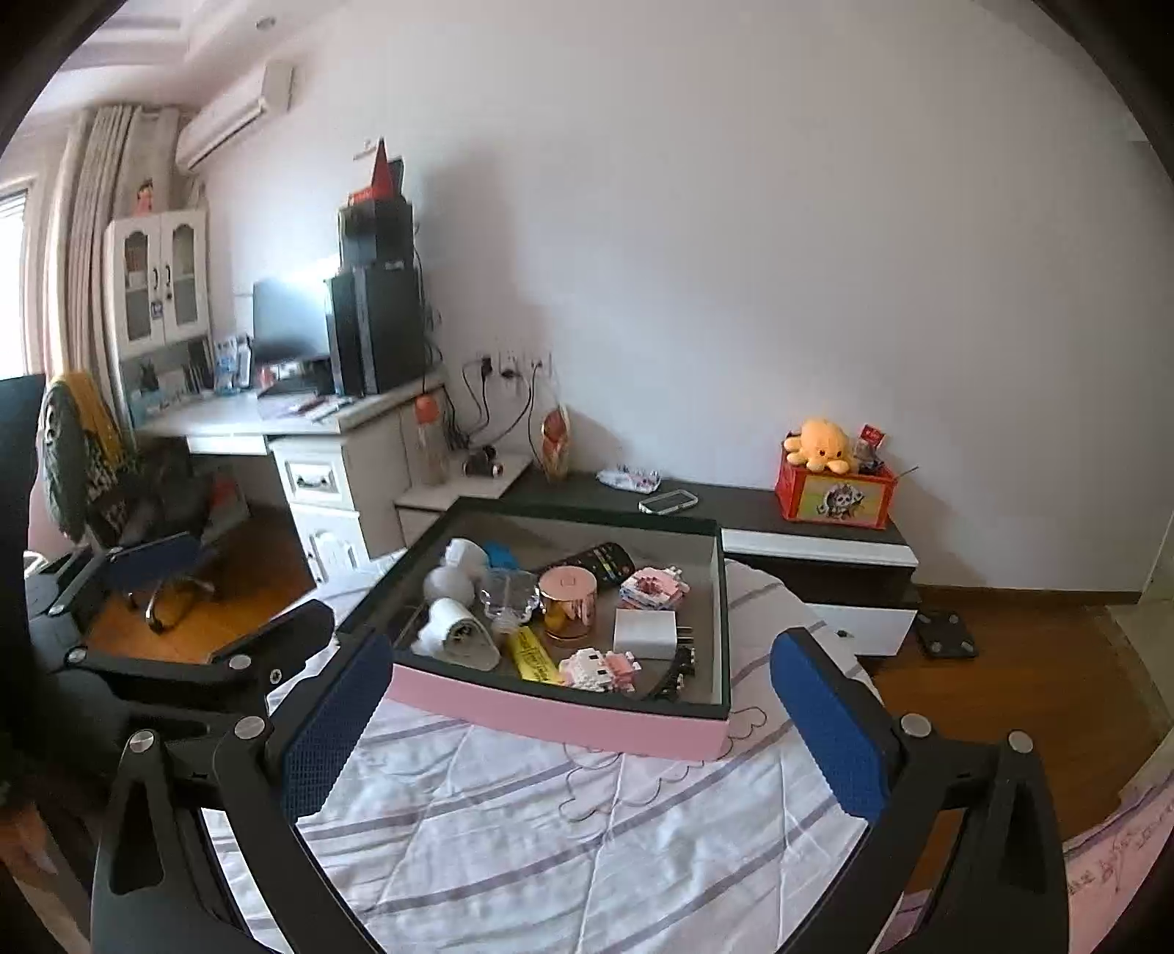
<question>How long is the rose-gold jar @ <569, 588> in metres?</question>
<answer>0.060</answer>
<question>how wide the rose-gold jar @ <569, 588> is in metres?</question>
<answer>0.040</answer>
<question>Which has the larger distance to the camera, the rose-gold jar @ <569, 588> or the orange plush @ <821, 445>?</question>
<answer>orange plush</answer>
<question>I want to know how far the striped white cloth @ <458, 836> is from the orange plush @ <821, 445>. I need it in metres.</question>
<answer>1.159</answer>
